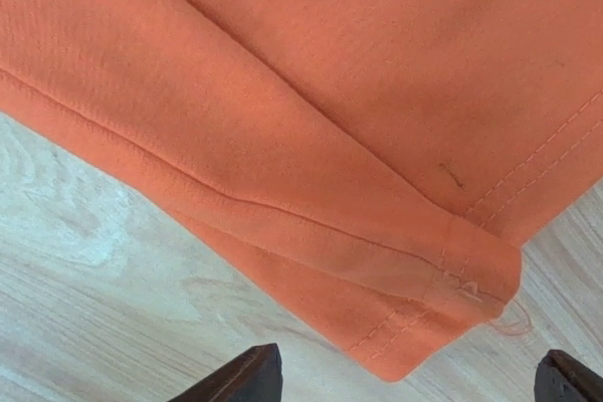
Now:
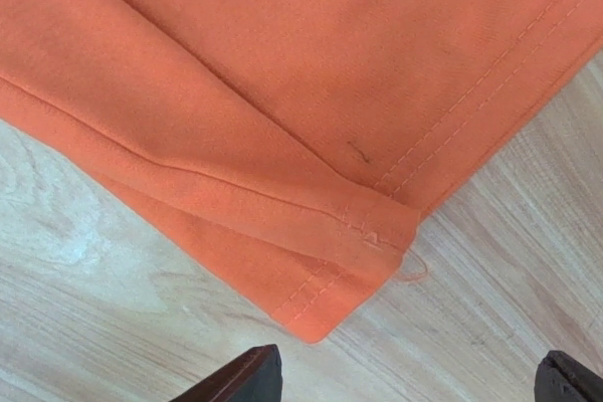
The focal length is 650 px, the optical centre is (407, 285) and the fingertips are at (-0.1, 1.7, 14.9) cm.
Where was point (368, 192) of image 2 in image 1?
[462, 224]
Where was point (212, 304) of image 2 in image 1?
[250, 314]
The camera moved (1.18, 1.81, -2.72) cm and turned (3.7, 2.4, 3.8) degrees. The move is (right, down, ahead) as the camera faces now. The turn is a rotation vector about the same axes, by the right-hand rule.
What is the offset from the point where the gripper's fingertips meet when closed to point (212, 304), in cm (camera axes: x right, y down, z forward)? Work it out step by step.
In image 1: (250, 314)
Lens distortion: small
With the camera's turn undone = (250, 314) rotated by (-3.7, -2.4, -3.8) degrees = (224, 368)
Parallax in y = 368 - 304 = 64 px
Pixels from centre = 368 - 285 = 83 px
Depth = (focal length × move down - pixels from centre × move ahead) / parallax = (650 × 1.81 - 83 × (-2.72)) / 64 = (1176.5 - (-225.76)) / 64 = 1402.26 / 64 = 21.9 cm
Right of the camera = (x - centre x) × depth / focal length = (212 - 407) × 21.9 / 650 = -6.6 cm
Down from the camera = (y - centre y) × depth / focal length = (304 - 285) × 21.9 / 650 = 0.6 cm
From the fingertips = (right, down, depth) - fingertips = (-6.6, 0.6, 21.9) - (-0.1, 1.7, 14.9) = (-6.5, -1.1, 7.0) cm
Would closing now pinch that exact spot? no
